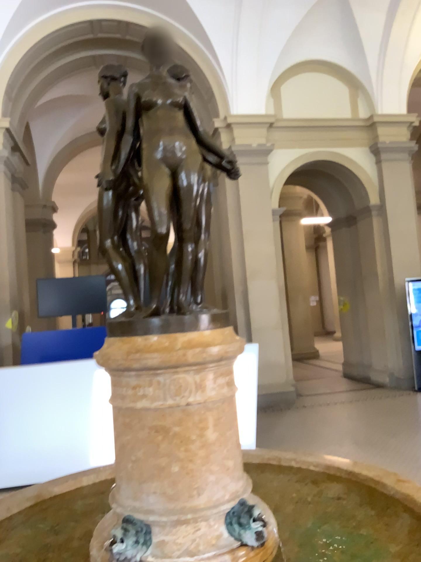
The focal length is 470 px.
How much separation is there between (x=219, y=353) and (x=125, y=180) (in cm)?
70

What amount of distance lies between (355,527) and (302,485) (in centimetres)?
41

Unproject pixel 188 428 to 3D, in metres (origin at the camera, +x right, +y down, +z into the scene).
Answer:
(-0.07, 0.47, 1.49)

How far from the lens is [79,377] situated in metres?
4.68

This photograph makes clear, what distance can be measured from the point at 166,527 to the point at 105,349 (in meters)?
0.58

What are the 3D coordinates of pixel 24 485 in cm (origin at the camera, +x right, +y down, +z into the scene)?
(-90, 99, 227)

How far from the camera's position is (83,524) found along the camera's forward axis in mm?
2117

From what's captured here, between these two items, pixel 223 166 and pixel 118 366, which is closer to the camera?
pixel 118 366

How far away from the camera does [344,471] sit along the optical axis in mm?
2170

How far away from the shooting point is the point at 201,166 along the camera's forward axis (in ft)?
5.31

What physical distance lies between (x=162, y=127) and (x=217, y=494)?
1.19 m

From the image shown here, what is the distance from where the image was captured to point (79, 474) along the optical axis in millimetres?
2391

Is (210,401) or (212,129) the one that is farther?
(212,129)

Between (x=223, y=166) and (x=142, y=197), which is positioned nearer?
(x=142, y=197)

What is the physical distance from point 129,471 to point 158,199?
0.87 m

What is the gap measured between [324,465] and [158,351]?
48.6 inches

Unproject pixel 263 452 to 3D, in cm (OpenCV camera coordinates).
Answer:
(27, 90, 246)

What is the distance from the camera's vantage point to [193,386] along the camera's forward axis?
1.50m

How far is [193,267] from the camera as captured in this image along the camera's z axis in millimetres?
1685

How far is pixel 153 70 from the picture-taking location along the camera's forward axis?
1.62 metres

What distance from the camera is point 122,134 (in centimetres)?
167
